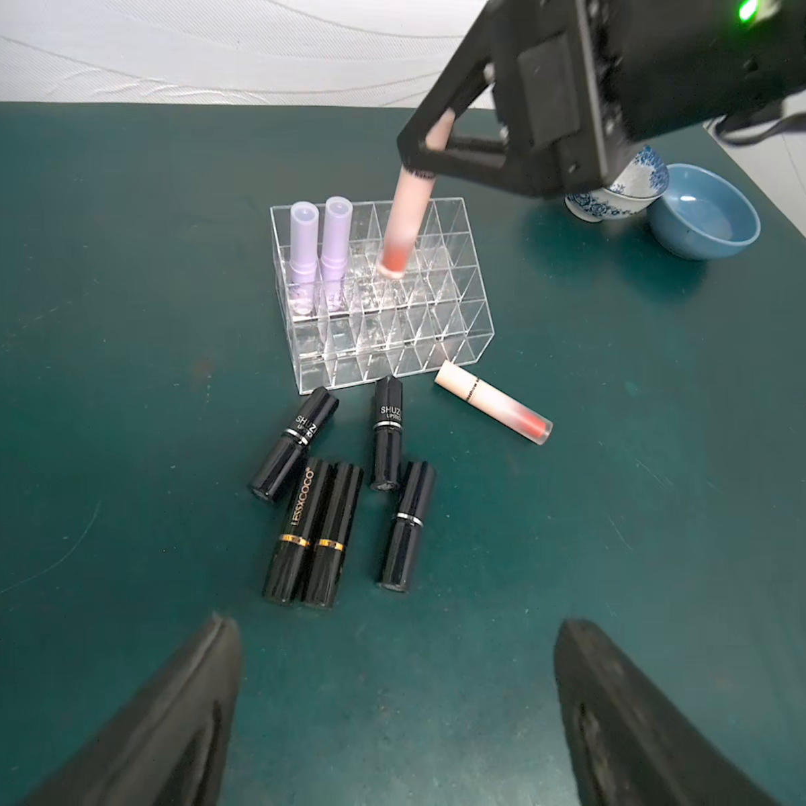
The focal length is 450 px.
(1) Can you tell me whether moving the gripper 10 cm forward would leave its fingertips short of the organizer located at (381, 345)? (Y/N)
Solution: Y
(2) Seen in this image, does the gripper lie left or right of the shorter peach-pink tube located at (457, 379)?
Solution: left
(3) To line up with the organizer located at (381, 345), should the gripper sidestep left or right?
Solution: left
